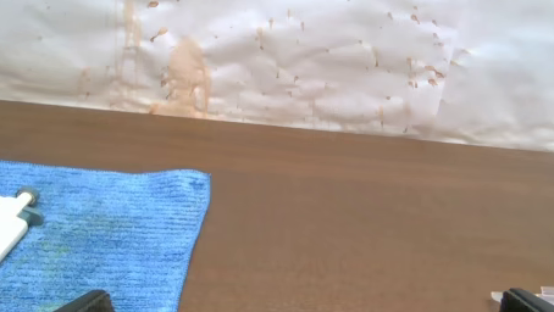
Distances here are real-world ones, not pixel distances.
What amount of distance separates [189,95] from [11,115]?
24.1 cm

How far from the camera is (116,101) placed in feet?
2.016

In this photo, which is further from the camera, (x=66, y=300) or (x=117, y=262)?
(x=117, y=262)

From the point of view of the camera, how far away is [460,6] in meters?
0.559

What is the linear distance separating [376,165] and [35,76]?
20.09 inches

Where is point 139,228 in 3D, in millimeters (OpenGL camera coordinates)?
(-127, -68, -371)

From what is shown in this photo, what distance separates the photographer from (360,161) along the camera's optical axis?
0.547 m

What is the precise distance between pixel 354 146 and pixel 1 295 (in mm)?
446

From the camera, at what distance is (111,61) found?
59.0 cm

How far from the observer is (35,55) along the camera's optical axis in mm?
586

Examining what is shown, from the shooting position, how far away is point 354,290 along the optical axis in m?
0.333

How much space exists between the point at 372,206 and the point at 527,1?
0.391 metres

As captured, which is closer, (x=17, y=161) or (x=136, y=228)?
(x=136, y=228)

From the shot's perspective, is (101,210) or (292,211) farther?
(292,211)

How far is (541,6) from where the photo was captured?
1.837 ft

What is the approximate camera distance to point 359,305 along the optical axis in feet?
1.046

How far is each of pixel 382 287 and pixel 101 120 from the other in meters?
0.447

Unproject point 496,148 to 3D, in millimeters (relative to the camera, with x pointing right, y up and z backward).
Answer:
(366, 13, -641)

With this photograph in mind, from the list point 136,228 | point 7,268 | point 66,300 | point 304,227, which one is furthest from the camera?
point 304,227

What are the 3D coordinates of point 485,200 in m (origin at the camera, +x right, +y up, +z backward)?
(0.265, -0.057, -0.488)

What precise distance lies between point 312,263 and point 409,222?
138mm

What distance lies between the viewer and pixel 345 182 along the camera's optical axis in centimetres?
49.5

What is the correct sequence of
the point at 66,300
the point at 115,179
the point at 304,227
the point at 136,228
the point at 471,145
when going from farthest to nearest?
the point at 471,145, the point at 115,179, the point at 304,227, the point at 136,228, the point at 66,300
